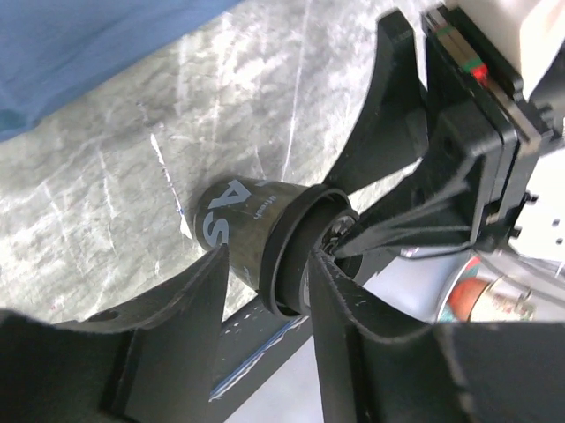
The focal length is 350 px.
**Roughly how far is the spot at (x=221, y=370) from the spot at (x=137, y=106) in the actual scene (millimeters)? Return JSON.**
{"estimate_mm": 267}

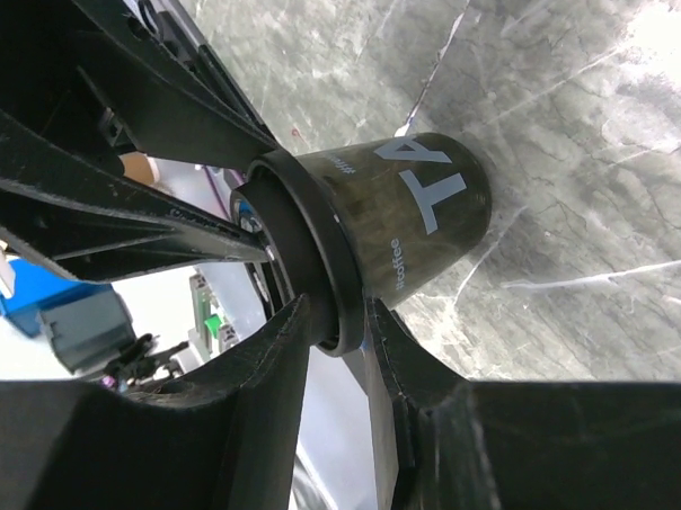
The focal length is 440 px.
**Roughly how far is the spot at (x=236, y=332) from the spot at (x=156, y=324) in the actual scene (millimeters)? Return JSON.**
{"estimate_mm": 1715}

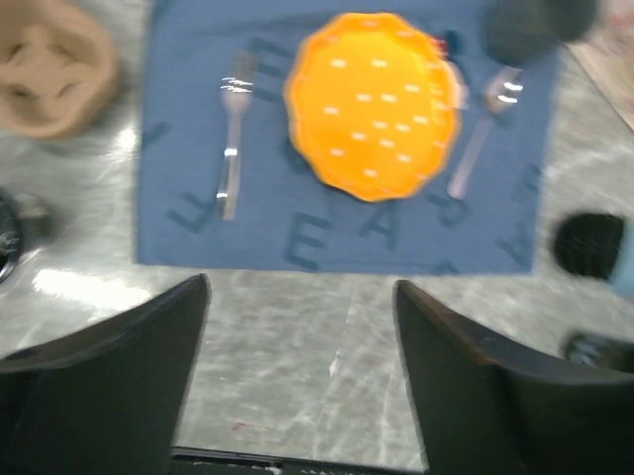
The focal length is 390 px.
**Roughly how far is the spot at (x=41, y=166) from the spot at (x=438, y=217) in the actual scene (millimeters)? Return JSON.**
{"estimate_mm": 420}

